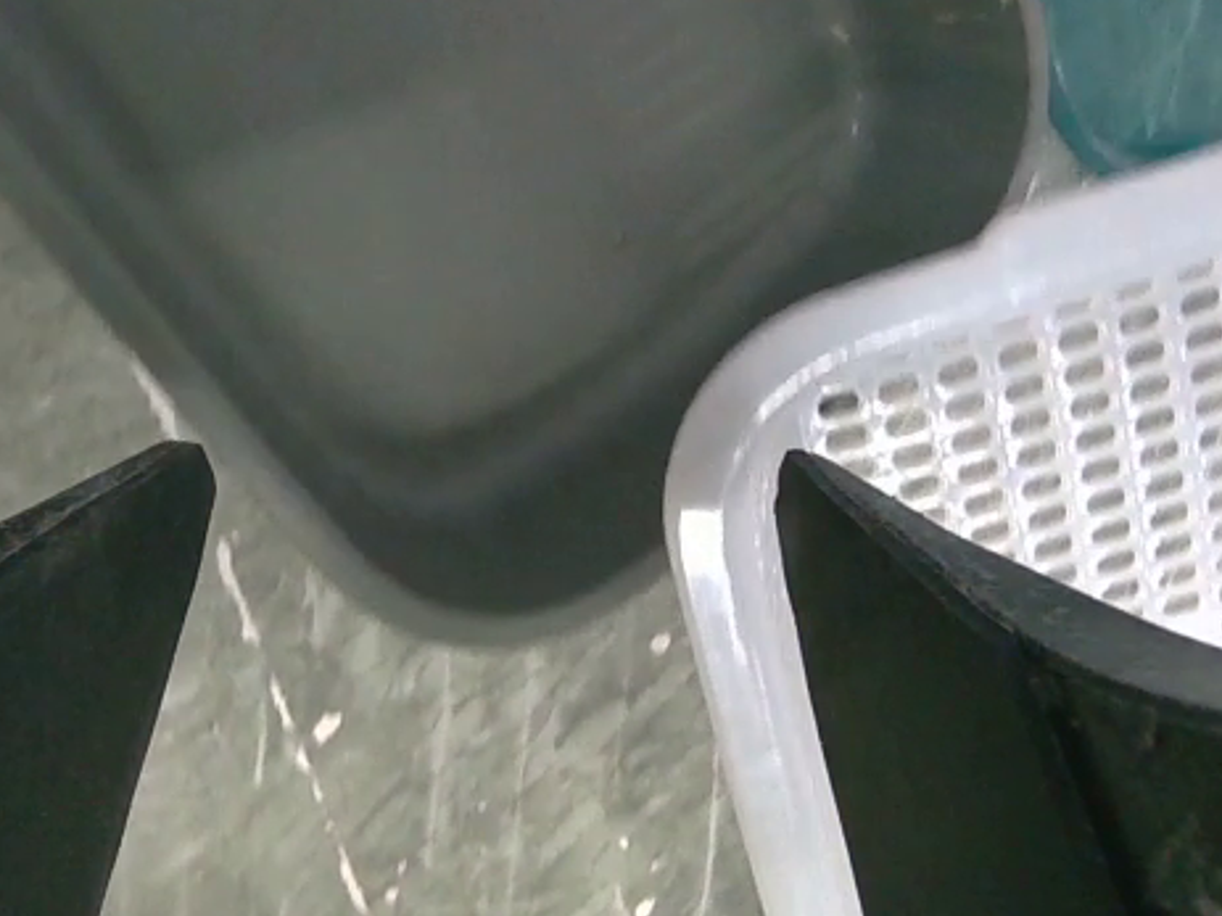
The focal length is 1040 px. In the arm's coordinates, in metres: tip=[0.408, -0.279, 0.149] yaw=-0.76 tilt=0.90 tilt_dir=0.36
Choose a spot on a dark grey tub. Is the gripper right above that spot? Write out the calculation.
Dark grey tub: at (481, 101)
Where the gripper would land: (290, 377)
Gap right in the image ≈ 0.055 m
Gap up in the image ≈ 0.074 m
Image right, in the arm's axes = (cos(yaw), sin(yaw)) = (cos(-0.76), sin(-0.76)) = (0.725, -0.689)
Image up, in the arm's axes = (-sin(yaw), cos(yaw)) = (0.689, 0.725)
Move = gap right × image right + gap up × image up = 0.055 × (0.725, -0.689) + 0.074 × (0.689, 0.725) = (0.091, 0.016) m
Target = tip + move = (0.408, -0.279) + (0.091, 0.016) = (0.499, -0.263) m
Distance to move = √(0.091² + 0.016²) = 0.092 m
Lined up (within 0.02 m)? 0.092 ≥ 0.02, so no
